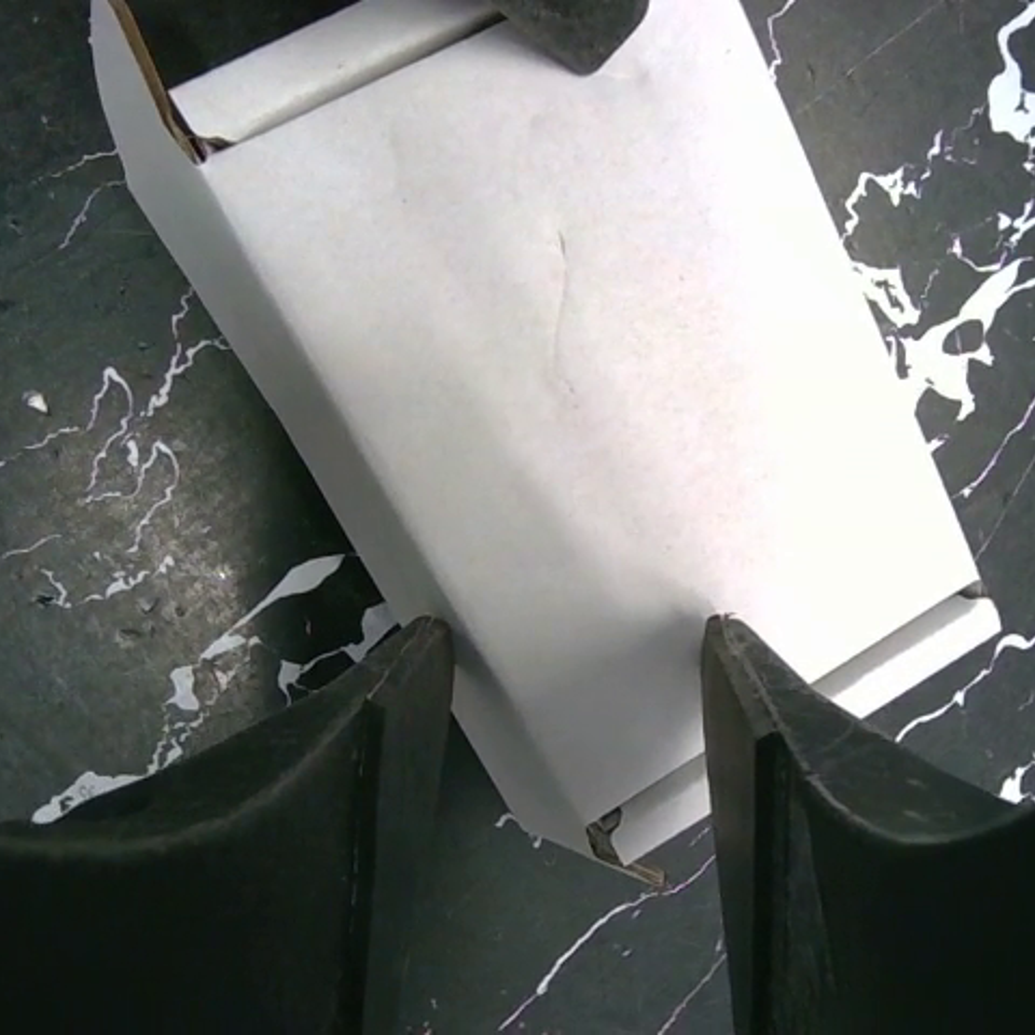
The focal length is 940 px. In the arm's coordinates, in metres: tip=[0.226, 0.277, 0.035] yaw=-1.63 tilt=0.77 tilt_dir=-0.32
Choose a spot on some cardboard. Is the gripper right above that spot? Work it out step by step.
Cardboard: pixel (509, 253)
Going straight down, the gripper lands at: (573, 637)
Error right in the image ≈ -0.009 m
Error up in the image ≈ 0.058 m
Image right, in the arm's axes = (cos(yaw), sin(yaw)) = (cos(-1.63), sin(-1.63)) = (-0.059, -0.998)
Image up, in the arm's axes = (-sin(yaw), cos(yaw)) = (0.998, -0.059)
Move = error right * image right + error up * image up = -0.009 * (-0.059, -0.998) + 0.058 * (0.998, -0.059) = (0.058, 0.006) m
Target = tip + move = (0.226, 0.277) + (0.058, 0.006) = (0.284, 0.283) m
Distance to move = sqrt(0.058^2 + 0.006^2) = 0.058 m
Lined up (within 0.02 m)? 0.058 >= 0.02, so no
